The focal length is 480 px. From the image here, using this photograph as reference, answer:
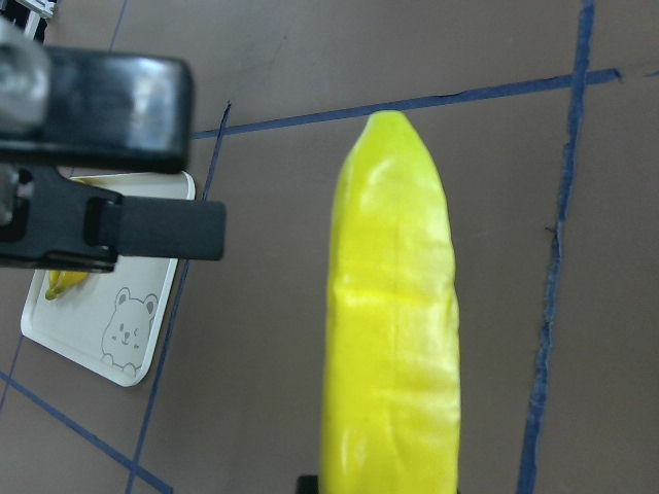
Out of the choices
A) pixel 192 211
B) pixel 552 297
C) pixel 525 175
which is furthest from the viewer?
pixel 525 175

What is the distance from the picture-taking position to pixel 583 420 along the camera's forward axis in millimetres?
280

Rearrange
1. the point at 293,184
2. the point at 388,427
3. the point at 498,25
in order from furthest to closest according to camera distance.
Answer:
the point at 293,184, the point at 498,25, the point at 388,427

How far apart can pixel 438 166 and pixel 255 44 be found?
1.068 ft

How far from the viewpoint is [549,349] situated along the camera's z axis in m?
0.301

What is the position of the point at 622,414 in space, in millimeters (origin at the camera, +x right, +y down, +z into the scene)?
(165, 96, 269)

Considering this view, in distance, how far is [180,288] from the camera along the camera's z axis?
55.1 centimetres

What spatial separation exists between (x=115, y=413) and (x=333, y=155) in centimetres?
39.9

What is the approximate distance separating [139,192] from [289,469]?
437 mm

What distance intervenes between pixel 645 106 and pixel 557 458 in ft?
0.742

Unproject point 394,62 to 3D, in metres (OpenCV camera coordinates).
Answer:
(0.059, -0.169, 0.440)

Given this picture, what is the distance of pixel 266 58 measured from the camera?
565 mm

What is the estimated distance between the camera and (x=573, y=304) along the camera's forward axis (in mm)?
299

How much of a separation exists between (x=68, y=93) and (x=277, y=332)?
365 mm

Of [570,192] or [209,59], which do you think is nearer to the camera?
[570,192]

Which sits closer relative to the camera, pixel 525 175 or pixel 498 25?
pixel 525 175

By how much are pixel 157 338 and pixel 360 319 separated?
1.648 feet

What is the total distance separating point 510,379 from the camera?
31.0 cm

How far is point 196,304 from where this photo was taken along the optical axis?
52.7cm

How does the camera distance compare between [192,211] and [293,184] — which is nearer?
[192,211]

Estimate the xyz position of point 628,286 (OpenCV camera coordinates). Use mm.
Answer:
(177, 25, 283)

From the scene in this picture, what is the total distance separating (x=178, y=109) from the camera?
4.08 inches

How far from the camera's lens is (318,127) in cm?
48.1
